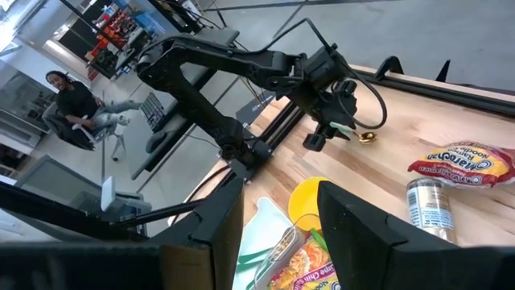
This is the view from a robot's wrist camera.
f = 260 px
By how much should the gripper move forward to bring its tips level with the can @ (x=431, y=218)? Looking down the gripper's axis, the fingertips are behind the can @ (x=431, y=218) by 23.6 cm.
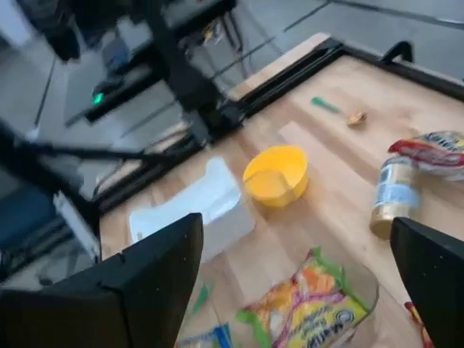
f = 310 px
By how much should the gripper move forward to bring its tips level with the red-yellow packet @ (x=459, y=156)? Looking down the gripper's axis, the fingertips are behind the red-yellow packet @ (x=459, y=156) by 28.6 cm.
